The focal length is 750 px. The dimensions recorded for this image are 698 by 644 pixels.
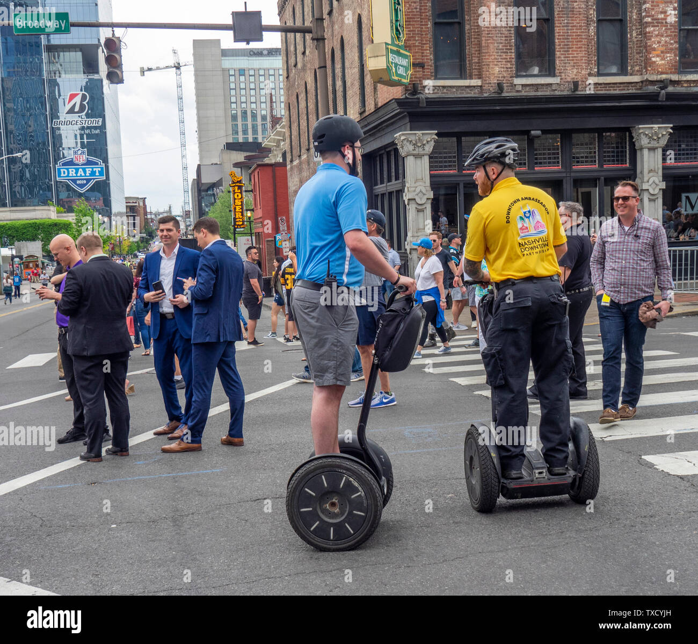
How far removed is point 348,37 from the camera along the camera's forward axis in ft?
81.0

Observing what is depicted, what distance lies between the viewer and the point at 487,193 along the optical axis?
454 cm

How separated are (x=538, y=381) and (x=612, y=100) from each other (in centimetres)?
1764

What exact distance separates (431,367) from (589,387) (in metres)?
2.57

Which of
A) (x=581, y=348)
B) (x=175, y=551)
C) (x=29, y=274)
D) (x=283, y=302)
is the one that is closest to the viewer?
(x=175, y=551)

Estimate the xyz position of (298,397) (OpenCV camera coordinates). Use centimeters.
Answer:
(-60, 90, 893)

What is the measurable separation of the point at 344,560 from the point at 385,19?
16445 millimetres

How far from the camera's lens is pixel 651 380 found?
8.59m

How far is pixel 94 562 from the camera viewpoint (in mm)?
4000

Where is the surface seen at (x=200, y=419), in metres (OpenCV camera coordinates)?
(-1.29, 0.84, 6.50)

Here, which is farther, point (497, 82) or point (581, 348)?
point (497, 82)

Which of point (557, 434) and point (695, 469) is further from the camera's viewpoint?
point (695, 469)

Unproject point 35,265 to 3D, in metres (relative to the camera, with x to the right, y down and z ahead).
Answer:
(-27.36, -4.95, 65.19)

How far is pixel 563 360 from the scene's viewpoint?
4410 mm

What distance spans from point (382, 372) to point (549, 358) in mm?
3916

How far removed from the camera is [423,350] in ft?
41.5

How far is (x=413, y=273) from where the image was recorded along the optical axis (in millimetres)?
20297

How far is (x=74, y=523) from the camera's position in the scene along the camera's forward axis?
4691mm

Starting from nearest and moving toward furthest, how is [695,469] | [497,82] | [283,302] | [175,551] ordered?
[175,551] → [695,469] → [283,302] → [497,82]

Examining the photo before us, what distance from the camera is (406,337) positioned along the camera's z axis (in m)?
3.97

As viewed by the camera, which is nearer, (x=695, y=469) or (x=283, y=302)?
(x=695, y=469)

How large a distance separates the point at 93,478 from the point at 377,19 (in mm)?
15207

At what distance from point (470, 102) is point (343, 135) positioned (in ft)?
53.2
